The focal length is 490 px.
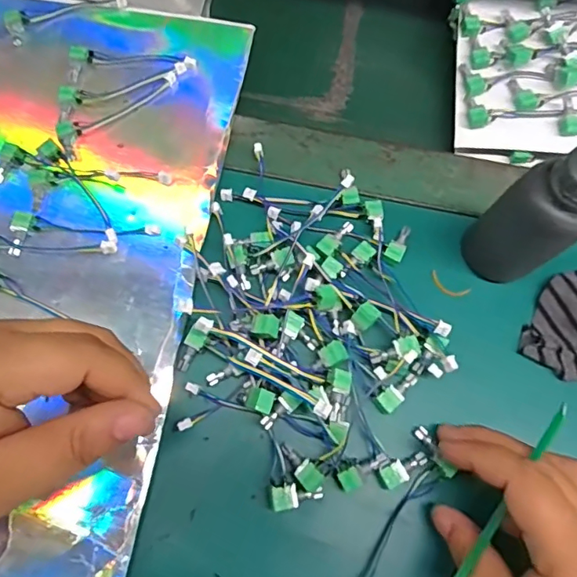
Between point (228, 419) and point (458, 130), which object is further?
point (458, 130)

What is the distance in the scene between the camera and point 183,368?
28.5cm

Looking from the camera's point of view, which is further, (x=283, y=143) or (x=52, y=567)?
(x=283, y=143)

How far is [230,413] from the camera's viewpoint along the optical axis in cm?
28.5

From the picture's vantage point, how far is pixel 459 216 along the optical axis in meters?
0.34

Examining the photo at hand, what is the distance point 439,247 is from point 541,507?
0.16 meters

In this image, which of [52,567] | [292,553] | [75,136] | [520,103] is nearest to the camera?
[52,567]

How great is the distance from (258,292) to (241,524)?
0.423ft

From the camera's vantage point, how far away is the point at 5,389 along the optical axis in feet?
0.57

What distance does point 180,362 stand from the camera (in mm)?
284

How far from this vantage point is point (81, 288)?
0.29 meters

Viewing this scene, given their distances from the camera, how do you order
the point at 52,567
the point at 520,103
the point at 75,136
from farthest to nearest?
the point at 520,103
the point at 75,136
the point at 52,567

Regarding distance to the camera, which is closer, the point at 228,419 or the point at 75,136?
the point at 228,419

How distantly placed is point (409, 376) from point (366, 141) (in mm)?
168

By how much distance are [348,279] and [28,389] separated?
19.7cm

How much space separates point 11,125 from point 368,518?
1.119 ft

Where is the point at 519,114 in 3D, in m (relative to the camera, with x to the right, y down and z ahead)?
(0.167, -0.127, 0.353)

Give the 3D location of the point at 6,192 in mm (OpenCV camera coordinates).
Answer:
(-188, -64, 311)

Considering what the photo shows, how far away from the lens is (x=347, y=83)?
1.254 feet

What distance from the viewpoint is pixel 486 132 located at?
35.3 centimetres

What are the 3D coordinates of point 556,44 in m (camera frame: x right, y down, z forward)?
(0.199, -0.182, 0.359)

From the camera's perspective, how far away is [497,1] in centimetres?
37.5
